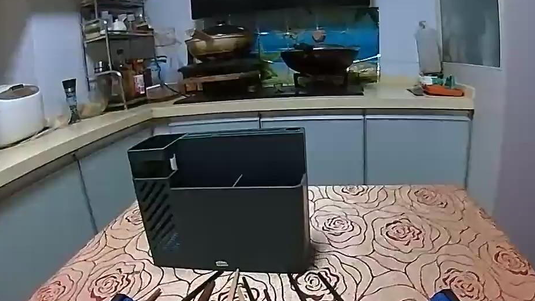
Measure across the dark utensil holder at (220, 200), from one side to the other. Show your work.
Physical size: about 16.9 cm
Opposite edges: (217, 132), (223, 268)
Apparent size = sqrt((223 - 217)^2 + (268 - 132)^2) = 136 px
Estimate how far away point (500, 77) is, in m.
0.832
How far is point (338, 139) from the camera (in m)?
1.226
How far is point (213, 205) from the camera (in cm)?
41.0
